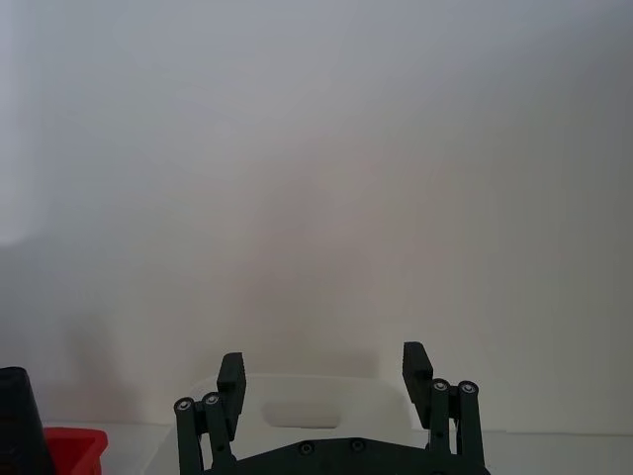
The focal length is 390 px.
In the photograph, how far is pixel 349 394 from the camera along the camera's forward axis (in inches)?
15.01

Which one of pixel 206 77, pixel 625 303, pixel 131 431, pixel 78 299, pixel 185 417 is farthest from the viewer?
pixel 131 431

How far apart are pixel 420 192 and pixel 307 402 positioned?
0.237 m

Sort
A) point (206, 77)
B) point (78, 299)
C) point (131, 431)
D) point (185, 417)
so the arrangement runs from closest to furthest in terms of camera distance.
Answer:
point (185, 417), point (206, 77), point (78, 299), point (131, 431)

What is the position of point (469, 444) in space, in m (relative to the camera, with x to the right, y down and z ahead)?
(0.049, 0.065, 0.121)

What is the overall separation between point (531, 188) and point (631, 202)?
9.6 centimetres

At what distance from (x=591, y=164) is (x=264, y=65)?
323 millimetres

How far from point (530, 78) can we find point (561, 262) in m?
0.184

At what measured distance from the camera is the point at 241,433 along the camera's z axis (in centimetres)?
39.1

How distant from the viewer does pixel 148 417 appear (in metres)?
0.478

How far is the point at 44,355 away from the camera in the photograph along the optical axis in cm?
46.0

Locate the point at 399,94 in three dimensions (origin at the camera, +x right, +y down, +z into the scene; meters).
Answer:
(0.079, -0.134, 0.363)

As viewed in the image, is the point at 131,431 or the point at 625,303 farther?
the point at 131,431

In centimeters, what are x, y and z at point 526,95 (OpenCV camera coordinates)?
(19.5, -13.1, 35.4)

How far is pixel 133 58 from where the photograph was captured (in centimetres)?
37.0

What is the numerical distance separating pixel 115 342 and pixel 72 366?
2.59 inches

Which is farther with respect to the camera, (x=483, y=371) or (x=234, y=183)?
(x=483, y=371)

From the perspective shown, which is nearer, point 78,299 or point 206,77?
point 206,77

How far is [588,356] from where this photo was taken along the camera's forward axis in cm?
42.1

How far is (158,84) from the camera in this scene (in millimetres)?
375

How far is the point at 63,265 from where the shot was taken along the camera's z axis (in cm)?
43.0

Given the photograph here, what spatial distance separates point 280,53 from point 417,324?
309 mm

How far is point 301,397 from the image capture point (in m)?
0.387
